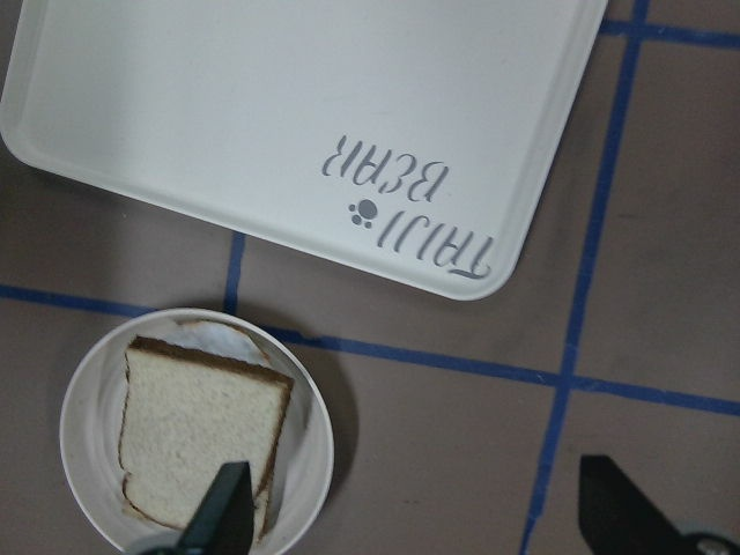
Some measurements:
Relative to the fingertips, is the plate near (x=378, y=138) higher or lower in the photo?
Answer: The plate near (x=378, y=138) is higher in the photo.
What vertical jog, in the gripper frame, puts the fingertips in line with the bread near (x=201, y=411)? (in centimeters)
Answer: Go 5.4 centimeters down.
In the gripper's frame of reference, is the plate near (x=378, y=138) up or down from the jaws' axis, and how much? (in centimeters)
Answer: Move the gripper 13.0 centimeters up.
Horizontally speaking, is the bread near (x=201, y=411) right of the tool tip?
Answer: no
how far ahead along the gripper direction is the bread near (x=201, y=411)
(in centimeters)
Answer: Estimated 19.5 centimeters.
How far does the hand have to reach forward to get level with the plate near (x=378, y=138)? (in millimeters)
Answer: 226 millimeters from the fingertips.
